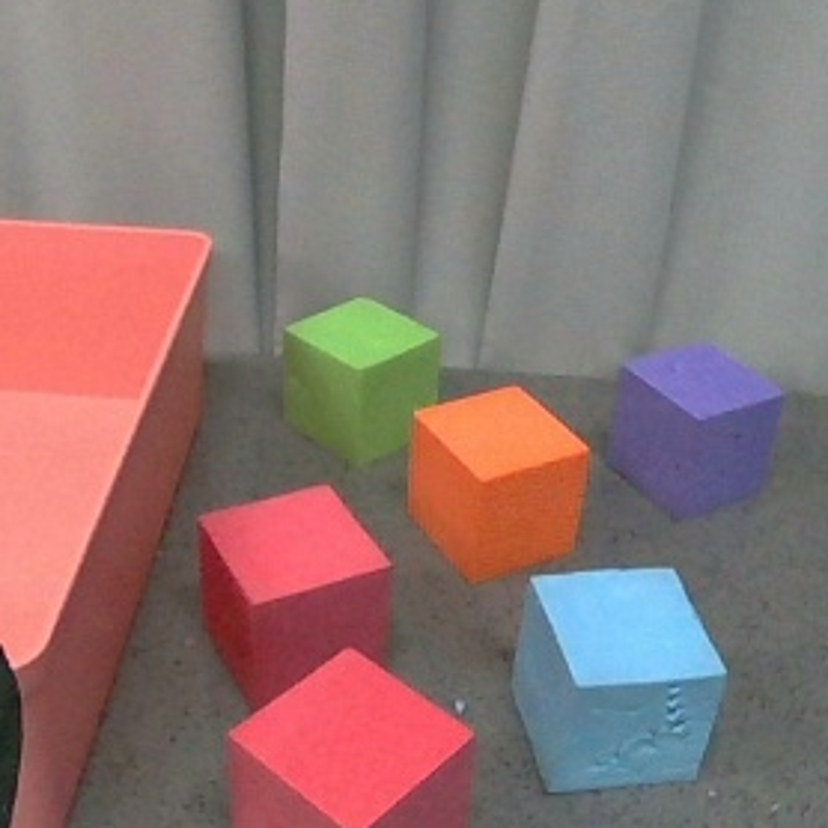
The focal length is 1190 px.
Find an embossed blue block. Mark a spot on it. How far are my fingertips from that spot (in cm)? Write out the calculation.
Where the fingertips would meet: pixel (517, 692), depth ≈ 10.2 cm
Embossed blue block: pixel (621, 674), depth ≈ 42.3 cm
Forward = object depth - fingertip depth = 42.3 - 10.2 = 32.1 cm
Right of the fingertips ≈ 6.9 cm
Down from the fingertips ≈ 5.2 cm
Distance = √(forward² + right² + down²) = √(32.1² + 6.9² + 5.2²) = 33.2 cm
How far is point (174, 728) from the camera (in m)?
0.467
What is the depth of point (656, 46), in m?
0.606
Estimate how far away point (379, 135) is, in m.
0.638
